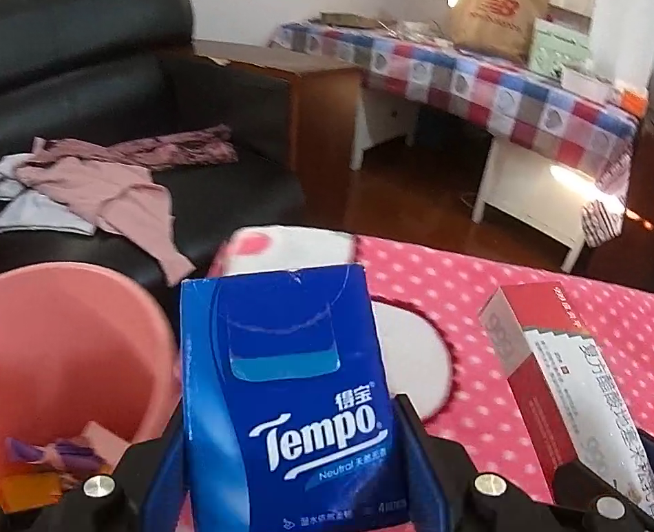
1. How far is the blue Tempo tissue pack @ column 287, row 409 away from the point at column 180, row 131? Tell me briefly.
Around 104.6 cm.
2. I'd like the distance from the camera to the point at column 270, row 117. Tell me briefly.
Roughly 76.1 cm from the viewpoint.
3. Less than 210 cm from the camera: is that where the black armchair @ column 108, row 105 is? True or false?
true
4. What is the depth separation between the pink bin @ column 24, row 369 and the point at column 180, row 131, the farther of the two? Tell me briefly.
Around 70.7 cm, I think.
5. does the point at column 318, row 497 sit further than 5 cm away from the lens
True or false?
true
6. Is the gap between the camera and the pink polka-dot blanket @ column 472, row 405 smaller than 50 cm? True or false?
true
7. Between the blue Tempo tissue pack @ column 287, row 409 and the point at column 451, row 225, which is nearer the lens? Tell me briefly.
The blue Tempo tissue pack @ column 287, row 409 sits closer.
